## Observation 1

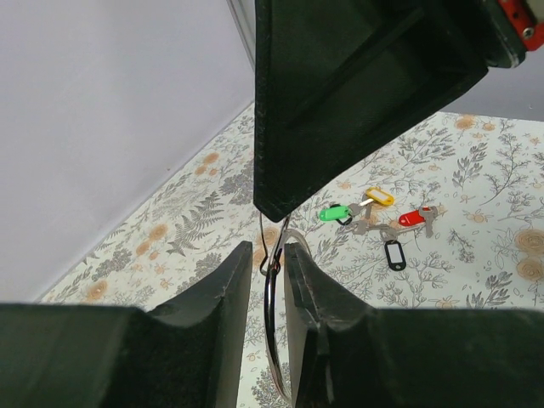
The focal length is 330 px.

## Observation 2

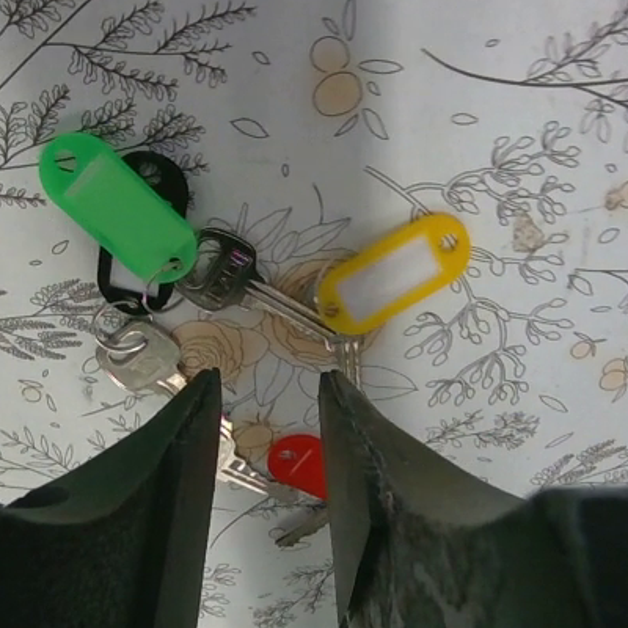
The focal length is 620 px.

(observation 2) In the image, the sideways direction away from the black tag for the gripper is right.
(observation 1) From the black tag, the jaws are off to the left as seen in the photo.
